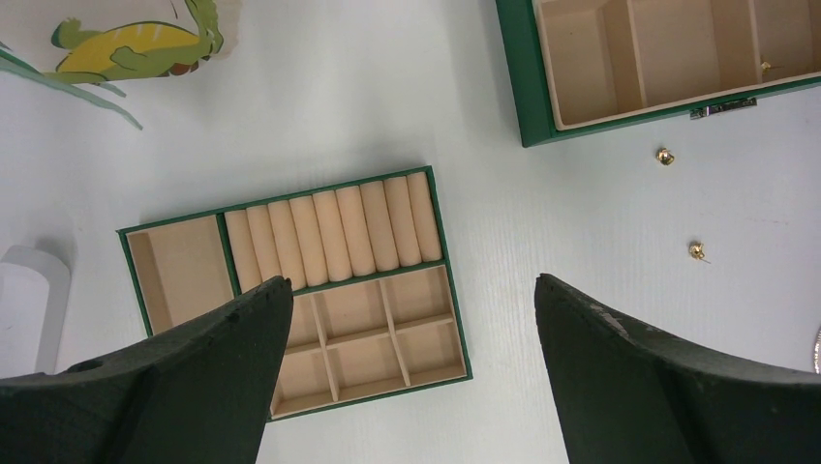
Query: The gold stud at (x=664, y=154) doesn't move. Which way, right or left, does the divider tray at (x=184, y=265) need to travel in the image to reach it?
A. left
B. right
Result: B
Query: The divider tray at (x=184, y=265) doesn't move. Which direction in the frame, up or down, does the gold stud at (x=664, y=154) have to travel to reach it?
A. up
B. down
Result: B
